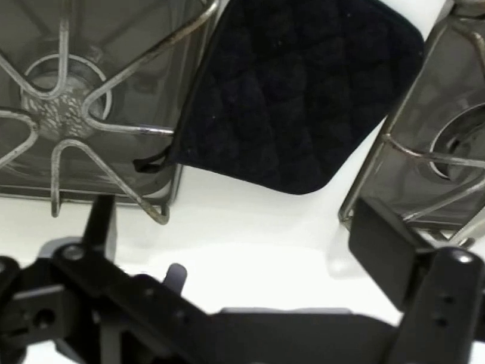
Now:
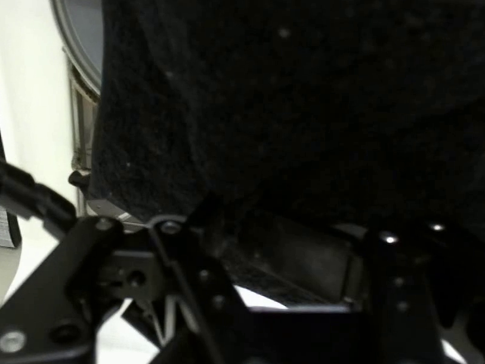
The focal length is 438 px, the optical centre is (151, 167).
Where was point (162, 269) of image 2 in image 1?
on the gripper
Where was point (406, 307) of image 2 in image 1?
on the gripper
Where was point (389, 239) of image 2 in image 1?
on the gripper
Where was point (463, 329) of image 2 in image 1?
on the gripper
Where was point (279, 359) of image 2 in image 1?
on the gripper
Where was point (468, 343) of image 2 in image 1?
on the gripper
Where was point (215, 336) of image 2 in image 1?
on the gripper
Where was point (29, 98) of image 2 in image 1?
out of view
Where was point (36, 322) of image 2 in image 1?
on the gripper
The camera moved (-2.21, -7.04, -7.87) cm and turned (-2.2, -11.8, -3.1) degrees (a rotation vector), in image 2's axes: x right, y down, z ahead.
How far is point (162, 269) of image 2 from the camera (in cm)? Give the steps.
Match in image 1: it moves with the camera, so can't triangulate
Estimated depth ≈ 11.6 cm
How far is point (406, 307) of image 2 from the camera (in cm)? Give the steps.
Match in image 1: it moves with the camera, so can't triangulate
Estimated depth ≈ 8.8 cm
